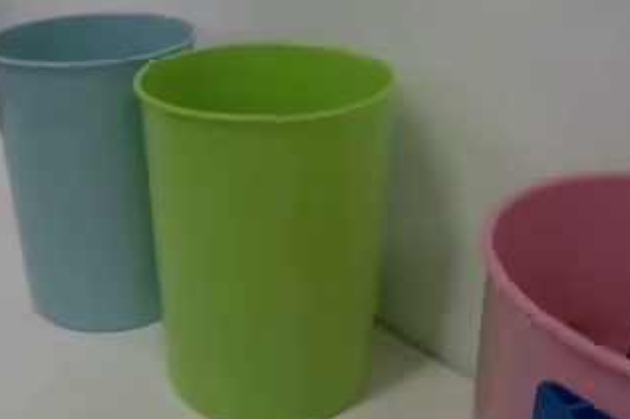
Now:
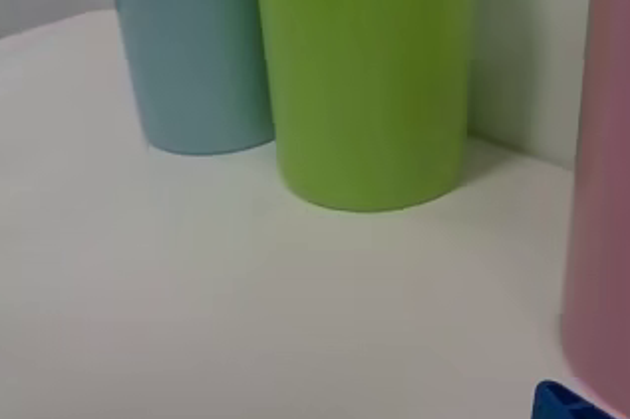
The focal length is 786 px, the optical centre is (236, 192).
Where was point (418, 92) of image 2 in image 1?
[316, 310]
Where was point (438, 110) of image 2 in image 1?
[339, 327]
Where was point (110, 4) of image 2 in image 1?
hidden
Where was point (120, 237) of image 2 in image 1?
out of view
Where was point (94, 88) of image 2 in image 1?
out of view
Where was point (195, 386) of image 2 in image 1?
out of view
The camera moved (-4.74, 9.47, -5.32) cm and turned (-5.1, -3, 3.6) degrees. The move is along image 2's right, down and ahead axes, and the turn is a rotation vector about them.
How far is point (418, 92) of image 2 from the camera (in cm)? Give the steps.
In image 1: (316, 310)
Lens distortion: small
With the camera's turn undone = (316, 310) rotated by (5.1, 3, -3.6) degrees = (362, 233)
Disparity in y = 233 - 92 = 141 px
Pixels from centre = 233 - 192 = 41 px
Depth = (focal length * move down - pixels from centre * move ahead) / disparity = (786 * 9.47 - 41 * (-5.32)) / 141 = (7443.42 - (-218.12)) / 141 = 7661.54 / 141 = 54.3 cm
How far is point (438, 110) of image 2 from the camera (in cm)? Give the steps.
In image 1: (339, 327)
Lens distortion: small
With the camera's turn undone = (339, 327) rotated by (5.1, 3, -3.6) degrees = (386, 249)
Disparity in y = 249 - 110 = 139 px
Pixels from centre = 249 - 192 = 57 px
Depth = (focal length * move down - pixels from centre * move ahead) / disparity = (786 * 9.47 - 57 * (-5.32)) / 139 = (7443.42 - (-303.24)) / 139 = 7746.66 / 139 = 55.7 cm
